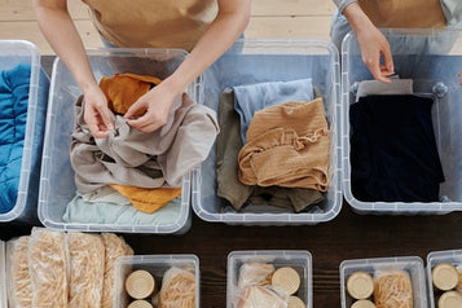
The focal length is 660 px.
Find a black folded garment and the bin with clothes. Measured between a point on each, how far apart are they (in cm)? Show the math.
Black folded garment: pixel (394, 149), depth: about 165.4 cm
Bin with clothes: pixel (272, 135), depth: about 159.1 cm
Gap in the image plane: about 30.8 cm
Depth gap = 165.4 - 159.1 = 6.3 cm
Distance = sqrt(gap in the image plane^2 + depth gap^2) = sqrt(30.8^2 + 6.3^2) = 31.4 cm
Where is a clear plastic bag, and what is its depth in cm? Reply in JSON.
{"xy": [18, 285], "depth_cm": 149.8}
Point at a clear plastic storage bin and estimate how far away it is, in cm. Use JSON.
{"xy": [262, 71], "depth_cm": 173.8}
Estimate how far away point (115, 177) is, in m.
1.541
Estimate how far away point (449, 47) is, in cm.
166.5
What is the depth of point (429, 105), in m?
1.700
